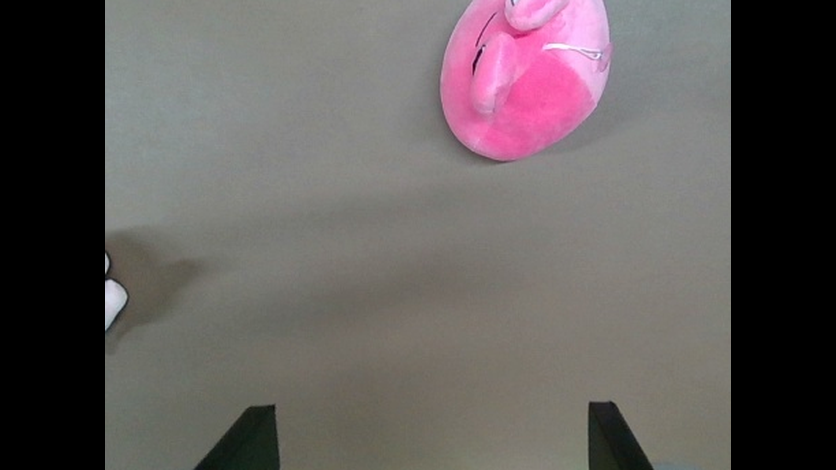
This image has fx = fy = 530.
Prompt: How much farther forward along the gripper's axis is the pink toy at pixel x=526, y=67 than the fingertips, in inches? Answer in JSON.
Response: {"result_in": 11.7}

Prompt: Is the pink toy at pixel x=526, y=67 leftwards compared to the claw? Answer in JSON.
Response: {"result": false}

